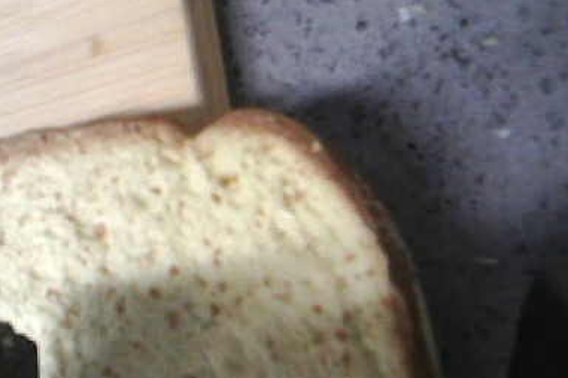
For someone behind the camera facing the same way, is the wooden cutting board at 58,8 on their right-hand side?

no

If this photo were printed on thin paper, held up to a light and viewed from the back, on which side would the wooden cutting board at 58,8 be: right or left?

right

